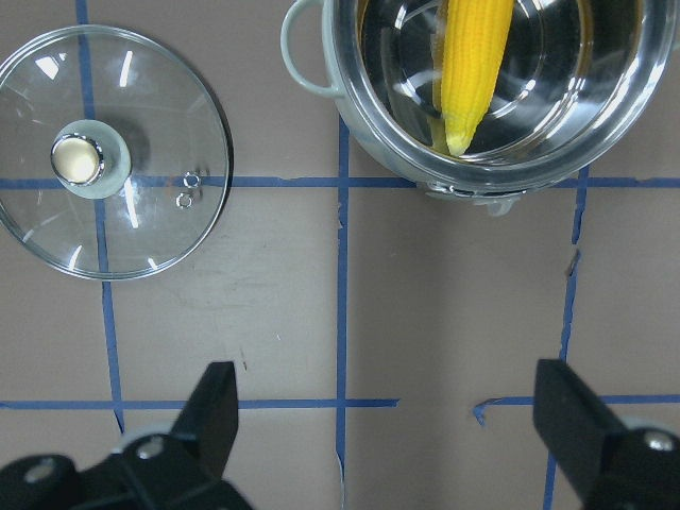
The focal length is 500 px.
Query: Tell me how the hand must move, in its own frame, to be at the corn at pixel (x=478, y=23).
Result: The TCP reaches the corn at pixel (x=478, y=23) after a tool-frame translation of 8.0 cm right, 16.2 cm up and 25.2 cm forward.
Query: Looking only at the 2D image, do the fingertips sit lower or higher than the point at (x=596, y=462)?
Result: In the 2D image, the fingertips appear higher than the point at (x=596, y=462).
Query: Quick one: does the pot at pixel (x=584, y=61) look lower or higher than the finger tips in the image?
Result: The pot at pixel (x=584, y=61) is higher in the image.
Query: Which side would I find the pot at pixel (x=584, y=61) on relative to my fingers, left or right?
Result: The pot at pixel (x=584, y=61) lies to the gripper's right.
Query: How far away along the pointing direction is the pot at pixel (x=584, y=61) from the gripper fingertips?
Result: Along where the gripper points, the separation between its tips and the pot at pixel (x=584, y=61) is 27.9 cm.
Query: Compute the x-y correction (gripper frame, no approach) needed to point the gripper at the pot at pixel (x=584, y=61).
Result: The alignment correction needed for the pot at pixel (x=584, y=61) in the gripper's own frame is 17.3 cm right and 14.0 cm up.
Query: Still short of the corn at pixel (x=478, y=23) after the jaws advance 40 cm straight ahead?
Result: Nope.
